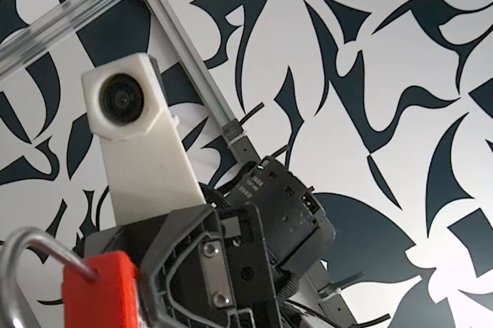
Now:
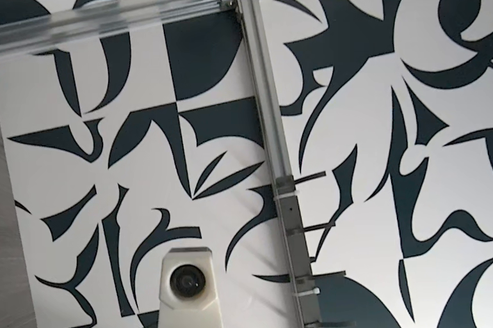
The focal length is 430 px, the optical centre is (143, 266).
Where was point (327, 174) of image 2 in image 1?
[267, 104]
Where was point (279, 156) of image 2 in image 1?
[218, 106]
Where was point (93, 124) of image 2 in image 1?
[44, 145]
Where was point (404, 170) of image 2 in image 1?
[342, 71]
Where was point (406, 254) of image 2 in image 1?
[371, 149]
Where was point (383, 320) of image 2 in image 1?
[370, 218]
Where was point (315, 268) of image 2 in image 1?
hidden
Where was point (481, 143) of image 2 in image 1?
[408, 16]
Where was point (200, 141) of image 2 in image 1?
hidden
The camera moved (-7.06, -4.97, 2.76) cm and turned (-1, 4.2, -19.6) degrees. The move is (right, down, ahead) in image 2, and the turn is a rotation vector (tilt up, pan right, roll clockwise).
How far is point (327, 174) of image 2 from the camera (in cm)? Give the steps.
In image 1: (267, 104)
Lens distortion: small, but non-square pixels can throw off triangulation
Estimated depth: about 74.1 cm
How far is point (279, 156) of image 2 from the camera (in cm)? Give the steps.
In image 1: (218, 106)
Lens distortion: small, but non-square pixels can throw off triangulation
Estimated depth: about 72.2 cm
